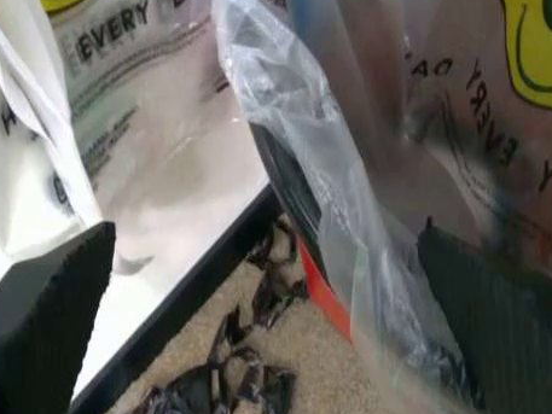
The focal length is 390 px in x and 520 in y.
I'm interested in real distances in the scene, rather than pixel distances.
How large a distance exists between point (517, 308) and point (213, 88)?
298 mm

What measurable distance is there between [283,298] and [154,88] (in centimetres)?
26.1

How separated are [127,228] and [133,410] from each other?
0.197 metres

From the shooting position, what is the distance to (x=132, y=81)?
0.330m

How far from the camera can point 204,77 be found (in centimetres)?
34.6

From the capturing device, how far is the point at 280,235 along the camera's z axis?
546 millimetres

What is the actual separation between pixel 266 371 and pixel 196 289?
0.126 m

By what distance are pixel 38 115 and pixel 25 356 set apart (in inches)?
7.28

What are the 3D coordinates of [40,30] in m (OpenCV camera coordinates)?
(-0.121, -0.068, 0.194)

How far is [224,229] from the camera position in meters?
0.513

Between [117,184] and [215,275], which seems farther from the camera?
[215,275]

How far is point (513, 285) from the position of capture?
9.6 cm

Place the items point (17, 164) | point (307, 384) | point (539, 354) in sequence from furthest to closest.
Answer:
point (307, 384)
point (17, 164)
point (539, 354)

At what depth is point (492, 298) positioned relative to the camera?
3.98 inches

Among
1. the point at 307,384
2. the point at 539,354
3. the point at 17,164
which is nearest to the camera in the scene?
the point at 539,354

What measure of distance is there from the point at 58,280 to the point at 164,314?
42.9cm

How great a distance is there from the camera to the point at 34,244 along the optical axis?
12.26 inches

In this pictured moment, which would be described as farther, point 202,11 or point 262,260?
point 262,260

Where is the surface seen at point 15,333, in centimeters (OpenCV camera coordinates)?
(-5.2, 1.9, 7.2)

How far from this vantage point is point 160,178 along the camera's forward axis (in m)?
0.398

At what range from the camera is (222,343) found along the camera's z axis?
49.6cm

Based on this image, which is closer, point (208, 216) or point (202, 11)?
point (202, 11)

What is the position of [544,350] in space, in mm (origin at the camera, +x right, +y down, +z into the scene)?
(55, 22, 87)
